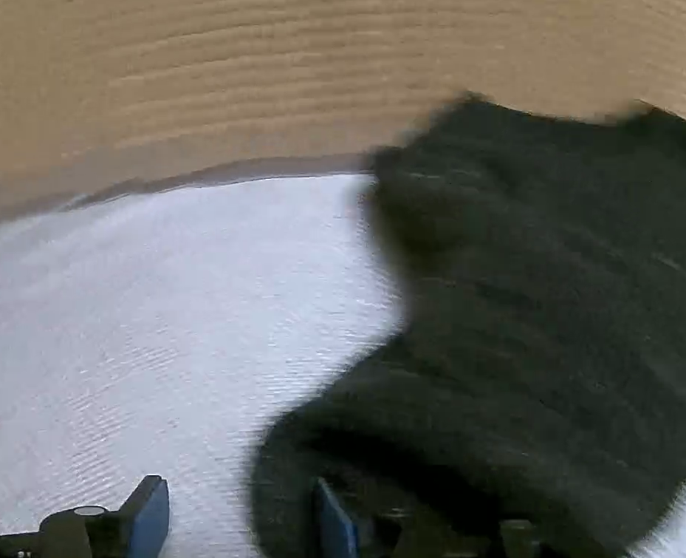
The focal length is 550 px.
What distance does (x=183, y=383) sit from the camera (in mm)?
185

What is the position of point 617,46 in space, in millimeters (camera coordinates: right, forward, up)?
(260, 440, 221)

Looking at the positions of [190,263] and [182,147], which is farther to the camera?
[182,147]

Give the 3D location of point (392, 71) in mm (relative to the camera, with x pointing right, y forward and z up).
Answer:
(43, 421, 165)

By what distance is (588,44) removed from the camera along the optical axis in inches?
17.15

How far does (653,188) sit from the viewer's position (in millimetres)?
286

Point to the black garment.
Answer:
(532, 321)

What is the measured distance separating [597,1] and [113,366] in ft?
1.615

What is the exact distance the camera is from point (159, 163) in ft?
1.231

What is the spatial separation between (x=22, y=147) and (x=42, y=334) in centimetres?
25.6

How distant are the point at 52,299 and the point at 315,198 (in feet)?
0.492

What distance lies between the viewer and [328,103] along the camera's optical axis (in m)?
0.419

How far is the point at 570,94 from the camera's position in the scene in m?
0.445

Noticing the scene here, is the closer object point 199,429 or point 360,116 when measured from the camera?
point 199,429

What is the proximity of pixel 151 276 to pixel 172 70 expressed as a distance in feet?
0.731

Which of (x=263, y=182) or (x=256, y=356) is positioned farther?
(x=263, y=182)

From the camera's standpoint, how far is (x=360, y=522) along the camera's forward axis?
10.4 centimetres

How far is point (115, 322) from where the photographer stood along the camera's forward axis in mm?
217
